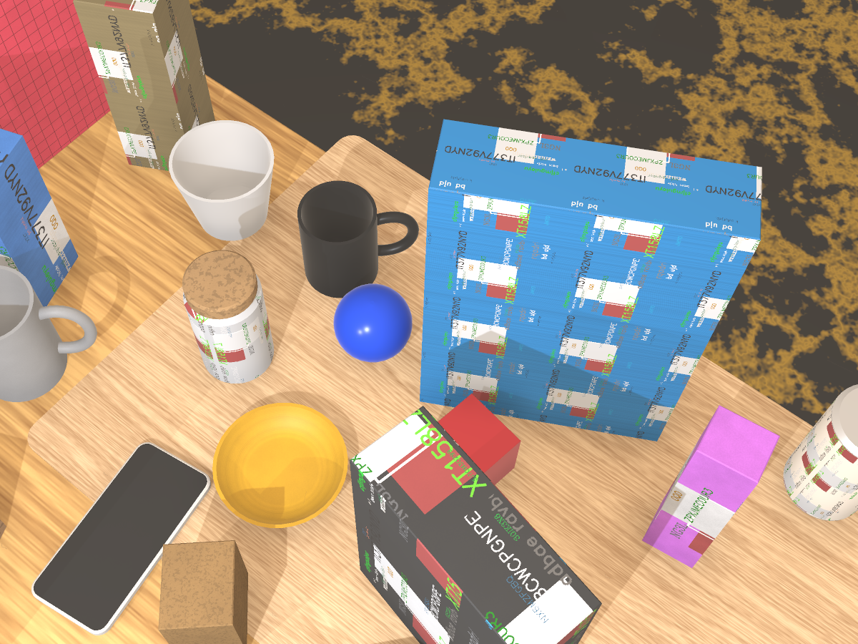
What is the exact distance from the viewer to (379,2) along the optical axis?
2020 millimetres

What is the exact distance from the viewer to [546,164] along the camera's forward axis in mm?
665

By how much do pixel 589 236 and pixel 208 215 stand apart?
403 millimetres

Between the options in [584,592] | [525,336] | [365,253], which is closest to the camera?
[584,592]

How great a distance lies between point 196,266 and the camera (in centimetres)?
82.9

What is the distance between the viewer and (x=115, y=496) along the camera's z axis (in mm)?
854

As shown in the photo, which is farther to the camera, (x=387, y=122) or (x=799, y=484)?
(x=387, y=122)

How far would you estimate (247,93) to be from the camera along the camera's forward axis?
189.9 centimetres

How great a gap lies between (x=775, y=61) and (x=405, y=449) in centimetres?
157.1

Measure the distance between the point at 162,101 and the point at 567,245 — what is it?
1.436ft

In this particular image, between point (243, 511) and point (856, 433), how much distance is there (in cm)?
46.4

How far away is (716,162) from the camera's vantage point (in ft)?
2.20

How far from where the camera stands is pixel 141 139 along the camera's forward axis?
3.259ft

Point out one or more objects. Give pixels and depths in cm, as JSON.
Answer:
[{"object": "box", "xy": [204, 594], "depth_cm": 74.4}, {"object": "mug", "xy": [33, 340], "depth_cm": 85.1}]

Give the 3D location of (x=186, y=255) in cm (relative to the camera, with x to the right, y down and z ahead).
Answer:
(-22.2, -6.1, 98.2)

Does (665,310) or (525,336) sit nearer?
(665,310)

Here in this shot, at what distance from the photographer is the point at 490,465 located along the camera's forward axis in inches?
32.46

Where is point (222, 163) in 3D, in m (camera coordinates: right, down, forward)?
(-0.191, -0.147, 0.994)
